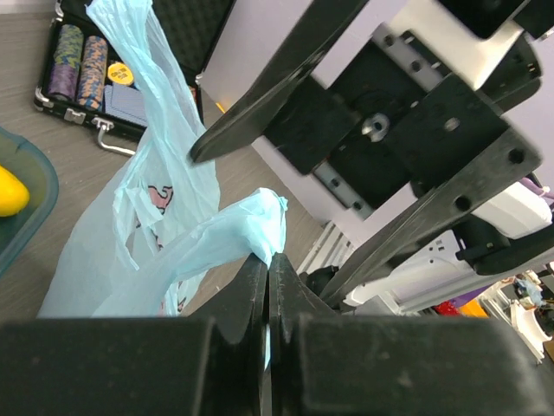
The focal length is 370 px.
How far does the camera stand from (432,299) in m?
0.899

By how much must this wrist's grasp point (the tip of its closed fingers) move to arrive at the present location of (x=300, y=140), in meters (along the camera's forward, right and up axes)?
(0.078, 0.019, 0.059)

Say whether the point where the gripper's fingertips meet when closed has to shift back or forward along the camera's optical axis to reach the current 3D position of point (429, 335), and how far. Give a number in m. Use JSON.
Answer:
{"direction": "back", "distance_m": 0.116}

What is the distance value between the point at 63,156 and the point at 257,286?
59.4 cm

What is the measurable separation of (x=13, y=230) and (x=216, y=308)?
0.511 meters

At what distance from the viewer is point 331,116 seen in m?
0.216

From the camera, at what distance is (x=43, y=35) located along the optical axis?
0.676m

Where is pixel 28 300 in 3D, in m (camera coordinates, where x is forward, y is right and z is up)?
(0.460, -0.310, -0.115)

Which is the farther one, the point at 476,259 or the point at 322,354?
the point at 476,259

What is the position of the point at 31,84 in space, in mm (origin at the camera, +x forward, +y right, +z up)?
(610, -406, 204)

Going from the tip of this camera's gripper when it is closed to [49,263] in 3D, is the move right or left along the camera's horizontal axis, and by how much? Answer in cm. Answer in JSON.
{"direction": "left", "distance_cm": 30.0}

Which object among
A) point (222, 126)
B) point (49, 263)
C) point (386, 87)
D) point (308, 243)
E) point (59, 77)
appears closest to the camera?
point (222, 126)

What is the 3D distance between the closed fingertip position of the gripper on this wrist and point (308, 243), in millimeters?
733

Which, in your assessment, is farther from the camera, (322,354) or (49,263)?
(49,263)

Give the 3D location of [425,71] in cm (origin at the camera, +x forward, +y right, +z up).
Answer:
(19.6, 7.8, 7.1)

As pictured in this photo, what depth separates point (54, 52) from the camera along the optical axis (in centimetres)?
62.8

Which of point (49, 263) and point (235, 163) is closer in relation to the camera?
point (49, 263)

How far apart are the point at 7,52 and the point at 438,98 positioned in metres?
0.705

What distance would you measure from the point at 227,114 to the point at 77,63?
1.981 ft

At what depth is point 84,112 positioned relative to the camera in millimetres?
604

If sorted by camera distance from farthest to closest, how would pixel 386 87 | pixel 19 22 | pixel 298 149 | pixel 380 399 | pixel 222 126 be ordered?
pixel 19 22 > pixel 298 149 > pixel 386 87 > pixel 222 126 > pixel 380 399

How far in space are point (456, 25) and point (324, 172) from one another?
104 mm

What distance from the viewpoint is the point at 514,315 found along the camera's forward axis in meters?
1.355

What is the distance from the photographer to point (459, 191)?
0.178 m

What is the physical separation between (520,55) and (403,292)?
0.796 meters

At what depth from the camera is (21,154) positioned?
46.6 centimetres

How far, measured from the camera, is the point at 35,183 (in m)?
0.473
